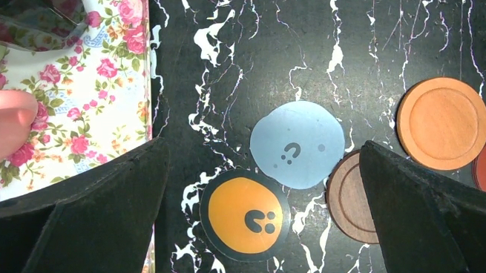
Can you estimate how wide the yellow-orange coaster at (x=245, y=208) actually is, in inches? 3.3 inches
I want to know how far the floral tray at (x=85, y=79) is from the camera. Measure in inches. 11.9 inches
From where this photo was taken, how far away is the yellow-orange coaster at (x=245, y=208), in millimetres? 305 millimetres
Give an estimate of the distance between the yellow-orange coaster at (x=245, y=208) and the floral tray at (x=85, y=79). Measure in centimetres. 19.5 centimetres
